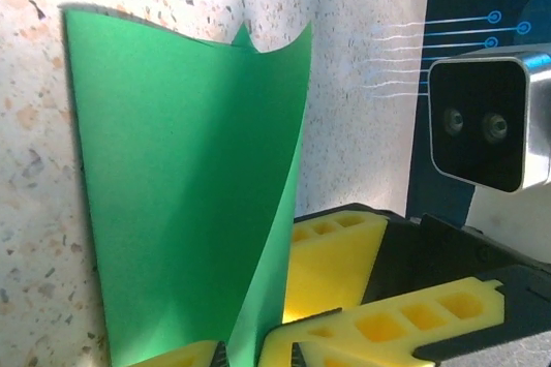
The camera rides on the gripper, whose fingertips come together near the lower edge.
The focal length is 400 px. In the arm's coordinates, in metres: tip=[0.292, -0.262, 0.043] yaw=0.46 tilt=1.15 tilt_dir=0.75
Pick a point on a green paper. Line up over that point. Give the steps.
Green paper: at (189, 123)
Spot straight below the gripper: (167, 336)
Gap right in the picture ≈ 0.015 m
Gap up in the picture ≈ 0.055 m
Picture right, in the arm's axes = (cos(yaw), sin(yaw)) = (cos(0.46), sin(0.46)) = (0.896, 0.444)
Picture up, in the arm's axes = (-sin(yaw), cos(yaw)) = (-0.444, 0.896)
Move = gap right * picture right + gap up * picture up = 0.015 * (0.896, 0.444) + 0.055 * (-0.444, 0.896) = (-0.011, 0.056) m
New position = tip + move = (0.292, -0.262) + (-0.011, 0.056) = (0.281, -0.206) m
Length of the move = sqrt((-0.011)^2 + 0.056^2) = 0.057 m
Lined up before the move (within 0.02 m)? 0.057 >= 0.02, so no
